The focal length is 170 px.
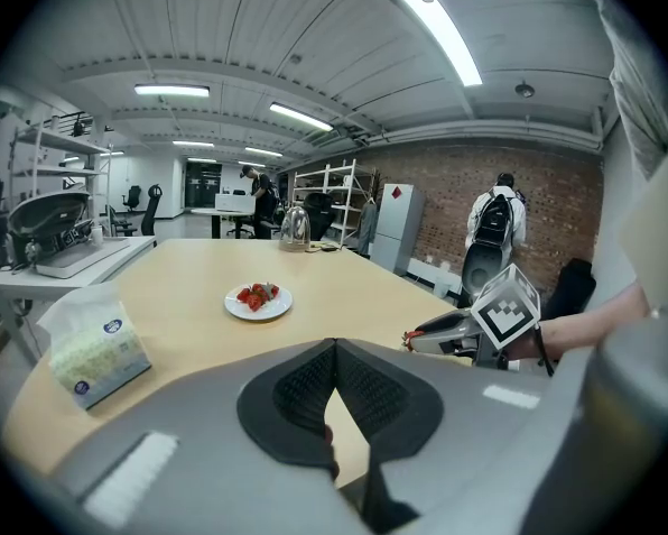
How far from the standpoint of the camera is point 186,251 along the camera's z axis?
22.18 inches

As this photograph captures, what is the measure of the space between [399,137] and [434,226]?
5.593 ft

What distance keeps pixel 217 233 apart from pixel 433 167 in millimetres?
3676

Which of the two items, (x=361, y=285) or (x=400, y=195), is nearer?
(x=361, y=285)

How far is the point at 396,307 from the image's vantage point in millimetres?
450

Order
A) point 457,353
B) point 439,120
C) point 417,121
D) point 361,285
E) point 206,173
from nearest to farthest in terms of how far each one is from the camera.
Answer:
1. point 457,353
2. point 361,285
3. point 439,120
4. point 417,121
5. point 206,173

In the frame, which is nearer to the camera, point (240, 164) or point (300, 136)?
point (300, 136)

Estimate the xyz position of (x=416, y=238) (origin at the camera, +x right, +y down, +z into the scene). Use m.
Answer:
(1.445, -0.502, 2.769)

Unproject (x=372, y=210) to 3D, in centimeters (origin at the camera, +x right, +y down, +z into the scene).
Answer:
(69.4, -102.1, 288.3)

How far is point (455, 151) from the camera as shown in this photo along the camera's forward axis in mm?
1995

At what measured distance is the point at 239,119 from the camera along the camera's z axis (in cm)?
271.9

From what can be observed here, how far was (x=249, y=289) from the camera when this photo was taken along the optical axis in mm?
359

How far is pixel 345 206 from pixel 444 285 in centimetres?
230.0

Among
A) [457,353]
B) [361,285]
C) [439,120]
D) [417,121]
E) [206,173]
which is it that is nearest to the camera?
[457,353]

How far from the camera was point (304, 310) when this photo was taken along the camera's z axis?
384mm

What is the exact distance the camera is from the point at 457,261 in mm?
2289

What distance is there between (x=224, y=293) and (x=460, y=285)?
2.922 m

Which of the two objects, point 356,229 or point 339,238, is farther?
point 339,238

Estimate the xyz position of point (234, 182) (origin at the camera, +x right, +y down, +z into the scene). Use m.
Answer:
(-3.368, -2.864, 4.838)

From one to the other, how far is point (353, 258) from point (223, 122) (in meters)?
4.389

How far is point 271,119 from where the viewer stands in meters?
2.904

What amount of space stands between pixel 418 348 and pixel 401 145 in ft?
12.142

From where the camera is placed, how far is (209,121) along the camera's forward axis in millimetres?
2480
